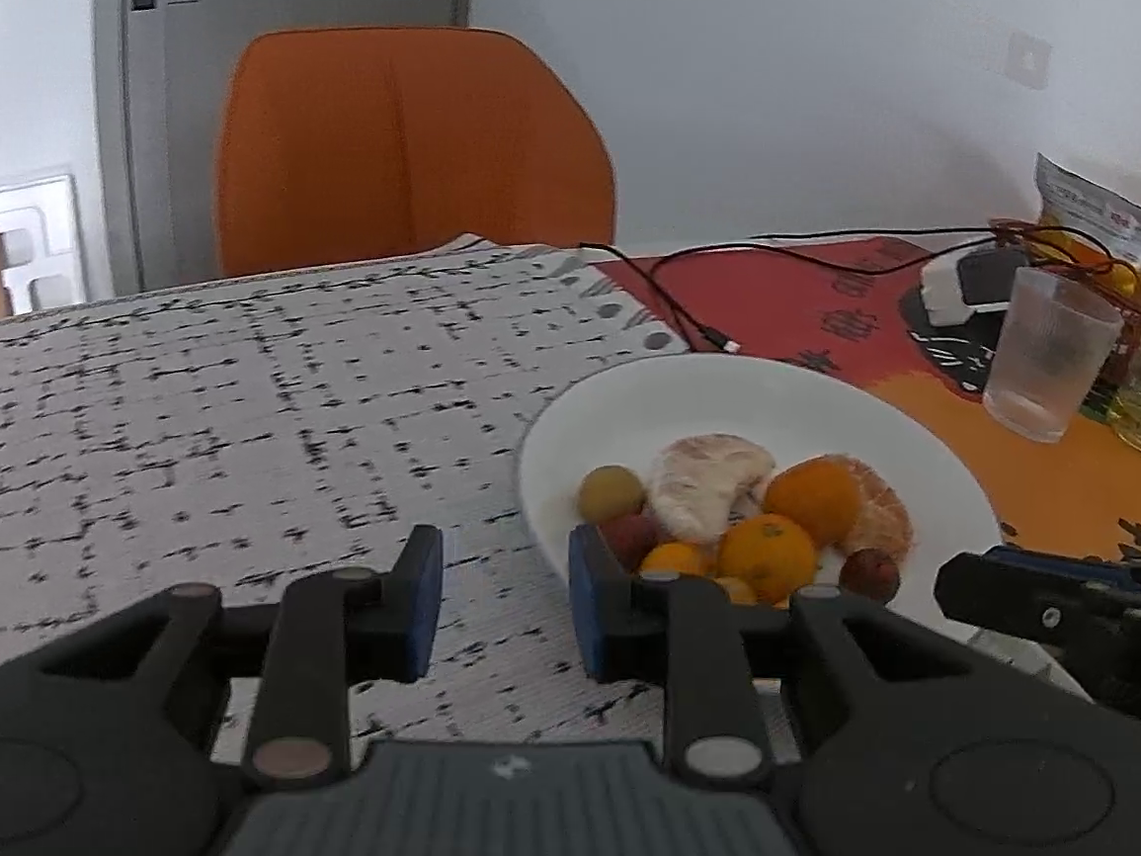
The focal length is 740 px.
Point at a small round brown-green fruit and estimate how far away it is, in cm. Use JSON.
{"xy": [612, 491], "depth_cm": 28.8}
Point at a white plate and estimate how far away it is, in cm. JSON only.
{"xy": [623, 415], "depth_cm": 33.6}
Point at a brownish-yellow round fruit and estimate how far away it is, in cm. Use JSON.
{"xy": [766, 549], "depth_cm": 24.9}
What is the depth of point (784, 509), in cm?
27.4
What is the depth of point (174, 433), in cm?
33.0
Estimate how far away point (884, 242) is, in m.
0.74
